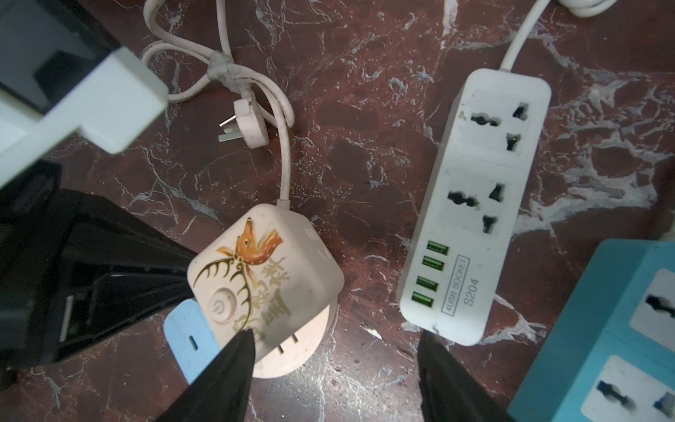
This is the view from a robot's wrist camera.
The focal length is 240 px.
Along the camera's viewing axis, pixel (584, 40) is 17.0 centimetres out.
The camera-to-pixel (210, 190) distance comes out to 22.2 centimetres.
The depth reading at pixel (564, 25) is 17.4 centimetres.
